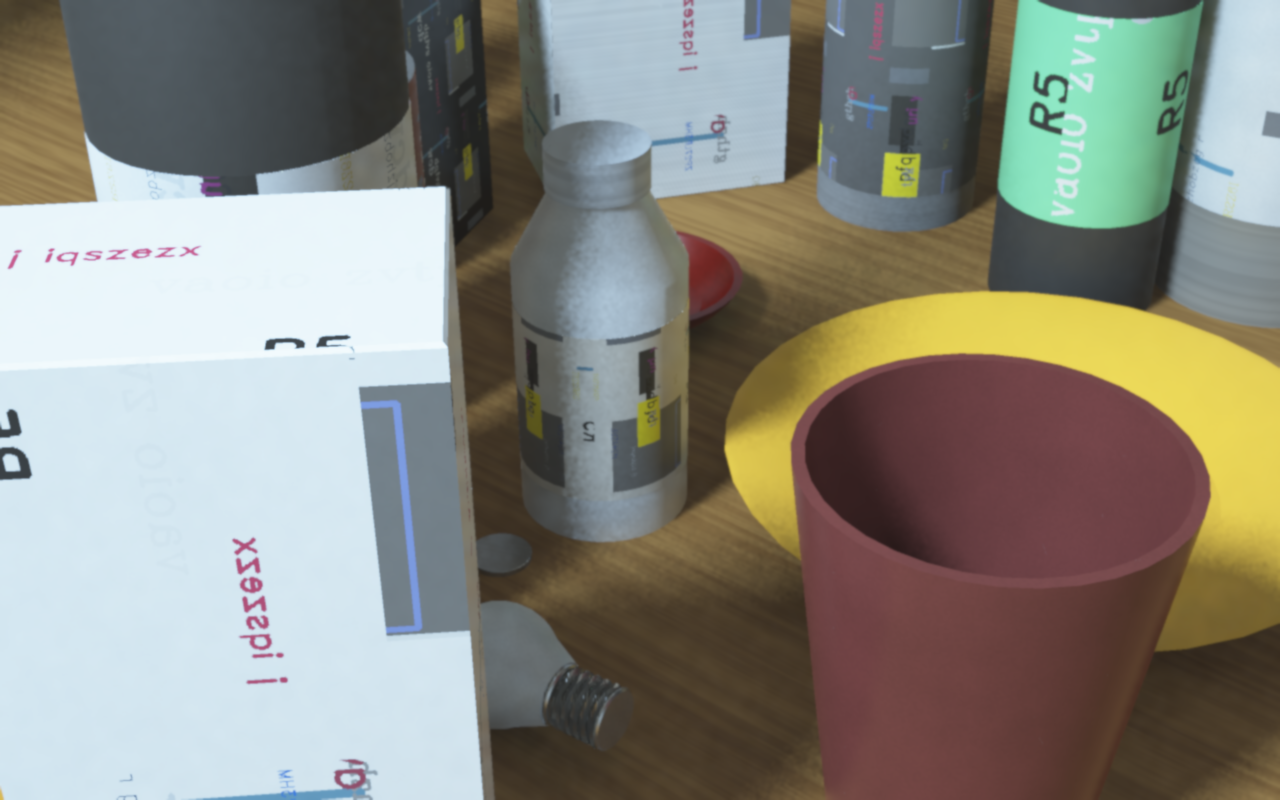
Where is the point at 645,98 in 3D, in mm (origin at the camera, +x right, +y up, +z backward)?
(2, 120, -686)

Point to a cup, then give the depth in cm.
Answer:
(996,505), 41.3 cm

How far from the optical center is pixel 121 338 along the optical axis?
0.286 meters

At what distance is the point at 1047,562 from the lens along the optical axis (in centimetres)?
41.2

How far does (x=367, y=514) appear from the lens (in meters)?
0.301

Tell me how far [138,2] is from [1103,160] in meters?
0.344

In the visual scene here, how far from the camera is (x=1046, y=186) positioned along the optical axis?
597 mm

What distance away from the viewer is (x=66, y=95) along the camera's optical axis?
31.89 inches

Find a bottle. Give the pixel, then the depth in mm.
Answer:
(601, 341), 478 mm

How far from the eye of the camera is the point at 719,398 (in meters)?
0.582

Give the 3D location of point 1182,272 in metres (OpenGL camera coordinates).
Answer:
(0.197, 0.046, -0.628)

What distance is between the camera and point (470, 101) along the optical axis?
664mm

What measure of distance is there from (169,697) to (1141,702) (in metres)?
0.258

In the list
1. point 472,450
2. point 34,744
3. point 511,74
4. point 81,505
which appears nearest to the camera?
point 81,505

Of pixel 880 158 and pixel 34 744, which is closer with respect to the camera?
pixel 34 744

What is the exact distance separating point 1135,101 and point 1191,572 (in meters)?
0.169

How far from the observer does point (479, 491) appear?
0.537 metres

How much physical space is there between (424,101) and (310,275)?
33.4 cm

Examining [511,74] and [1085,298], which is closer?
[1085,298]
